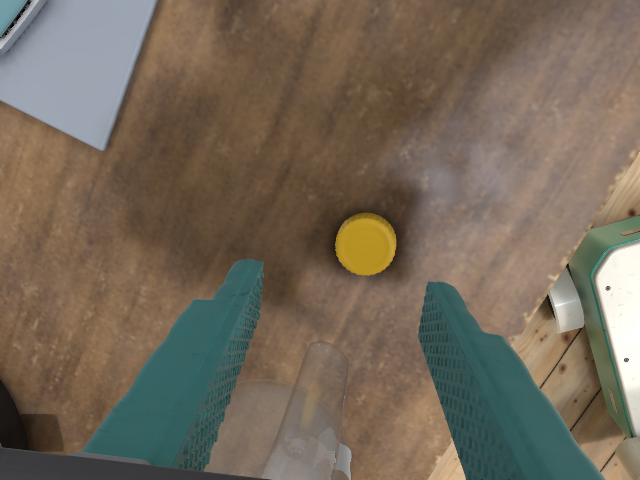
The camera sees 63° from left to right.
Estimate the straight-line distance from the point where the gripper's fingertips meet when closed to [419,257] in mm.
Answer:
85

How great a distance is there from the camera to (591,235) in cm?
102.1

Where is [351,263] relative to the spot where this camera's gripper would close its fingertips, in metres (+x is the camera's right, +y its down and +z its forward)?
(0.008, -0.011, 0.063)

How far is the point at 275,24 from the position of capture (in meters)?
0.26

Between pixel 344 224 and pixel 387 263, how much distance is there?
30 millimetres

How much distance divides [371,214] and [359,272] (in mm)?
31

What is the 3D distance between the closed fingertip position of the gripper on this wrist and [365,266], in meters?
0.07

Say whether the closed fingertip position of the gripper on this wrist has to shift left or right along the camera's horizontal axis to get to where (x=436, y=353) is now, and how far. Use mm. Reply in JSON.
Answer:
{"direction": "right", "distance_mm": 30}

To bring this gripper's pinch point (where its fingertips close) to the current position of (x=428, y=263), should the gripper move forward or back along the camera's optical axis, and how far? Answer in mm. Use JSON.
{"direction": "forward", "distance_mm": 71}

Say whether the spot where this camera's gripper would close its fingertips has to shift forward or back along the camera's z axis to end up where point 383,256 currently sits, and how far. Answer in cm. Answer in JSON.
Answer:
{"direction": "forward", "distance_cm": 6.0}

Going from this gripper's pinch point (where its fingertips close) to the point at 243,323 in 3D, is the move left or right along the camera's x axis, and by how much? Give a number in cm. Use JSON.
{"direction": "left", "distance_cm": 3.2}

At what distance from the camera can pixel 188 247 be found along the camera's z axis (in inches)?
11.56

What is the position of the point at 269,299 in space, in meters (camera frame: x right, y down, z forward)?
(-0.028, 0.033, 0.294)

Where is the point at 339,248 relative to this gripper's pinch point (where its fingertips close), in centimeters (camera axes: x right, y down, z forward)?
(0.1, -1.9, 6.2)

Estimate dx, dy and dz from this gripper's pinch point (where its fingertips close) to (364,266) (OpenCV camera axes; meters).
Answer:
(0.014, -0.010, 0.063)

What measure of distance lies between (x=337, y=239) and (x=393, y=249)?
0.03 metres

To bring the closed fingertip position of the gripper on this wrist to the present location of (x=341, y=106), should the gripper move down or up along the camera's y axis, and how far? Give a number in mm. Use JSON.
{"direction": "up", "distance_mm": 91}

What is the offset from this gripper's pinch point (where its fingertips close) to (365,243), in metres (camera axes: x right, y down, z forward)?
(0.014, -0.022, 0.060)

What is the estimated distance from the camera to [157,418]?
10.1 centimetres

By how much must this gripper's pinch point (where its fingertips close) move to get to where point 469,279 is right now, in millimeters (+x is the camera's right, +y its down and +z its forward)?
(70, -3, 70)
